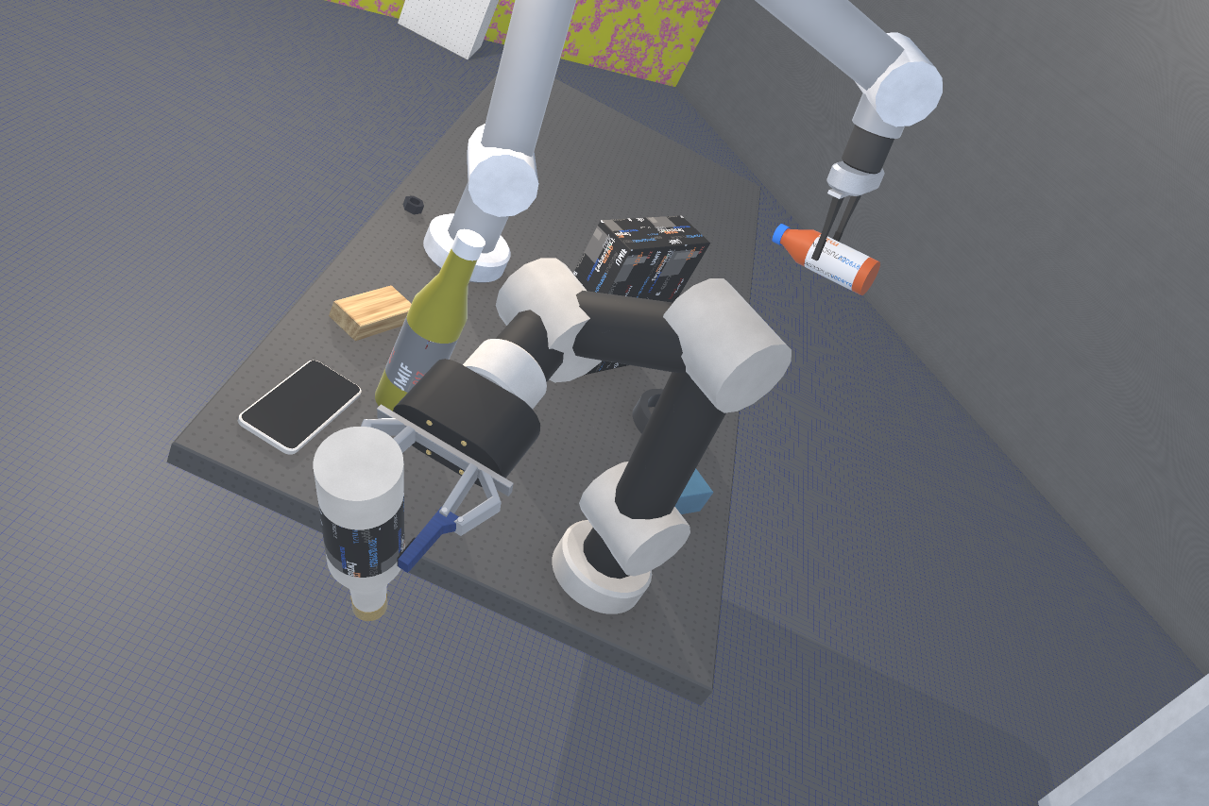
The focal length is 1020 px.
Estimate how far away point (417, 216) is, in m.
1.47
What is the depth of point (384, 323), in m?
1.22
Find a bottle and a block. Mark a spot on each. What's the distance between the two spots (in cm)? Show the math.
Bottle: at (362, 512), depth ≈ 68.8 cm
Block: at (370, 312), depth ≈ 121.2 cm
Gap across the image ≈ 21.5 cm
Depth gap = 121.2 - 68.8 = 52.4 cm
Straight-line distance = sqrt(gap across the image^2 + depth gap^2) = sqrt(21.5^2 + 52.4^2) = 56.6 cm
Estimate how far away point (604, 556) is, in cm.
102.9
